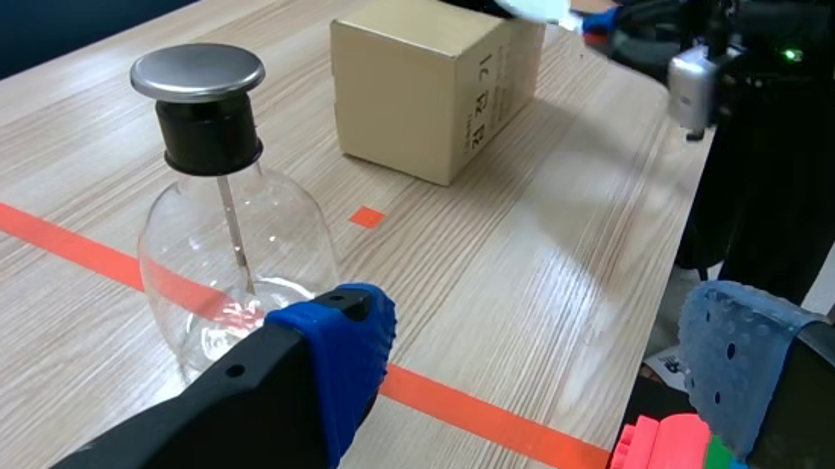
If x were measured rightward from the left edge, which of the flask and the image centre would have the higher x, the object or the centre?
Answer:
the centre
If a spotlight crossed the photo starting at the left edge, would it light the flask before or after lighting the centre?
Answer:
before
